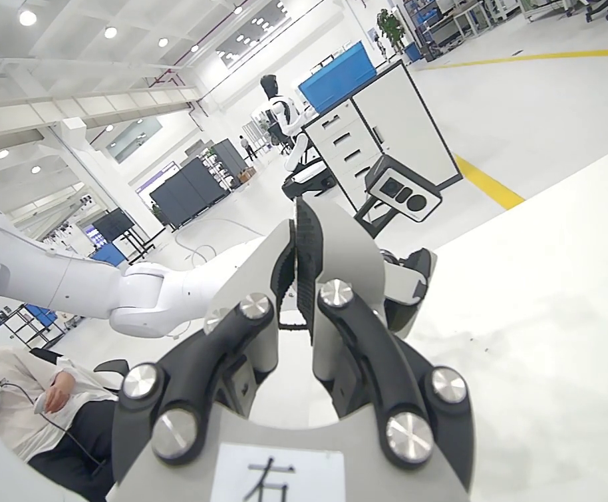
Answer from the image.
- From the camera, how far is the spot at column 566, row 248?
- 41.1 cm.
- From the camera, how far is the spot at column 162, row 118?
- 590.3 cm.
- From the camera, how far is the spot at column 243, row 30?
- 587.2 cm.
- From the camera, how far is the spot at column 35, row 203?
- 546.7 cm.
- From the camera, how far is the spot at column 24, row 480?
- 32.6 cm.
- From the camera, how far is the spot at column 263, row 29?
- 591.0 cm.
